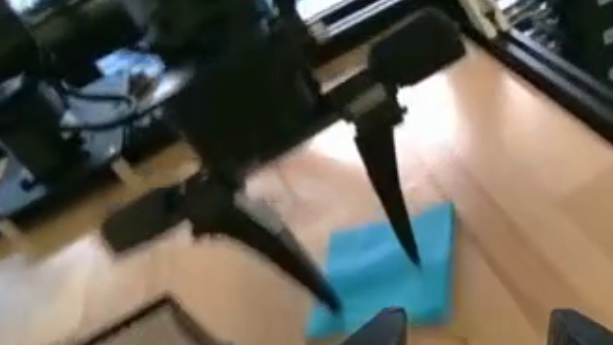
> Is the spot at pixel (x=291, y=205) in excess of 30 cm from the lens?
yes
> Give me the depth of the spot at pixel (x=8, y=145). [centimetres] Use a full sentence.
The depth of the spot at pixel (x=8, y=145) is 54.6 cm.
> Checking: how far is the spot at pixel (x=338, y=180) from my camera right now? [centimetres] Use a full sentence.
The depth of the spot at pixel (x=338, y=180) is 40.4 cm.
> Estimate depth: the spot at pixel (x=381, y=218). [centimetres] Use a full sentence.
The distance from the camera to the spot at pixel (x=381, y=218) is 35.6 cm.
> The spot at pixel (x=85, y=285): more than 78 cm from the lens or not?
no
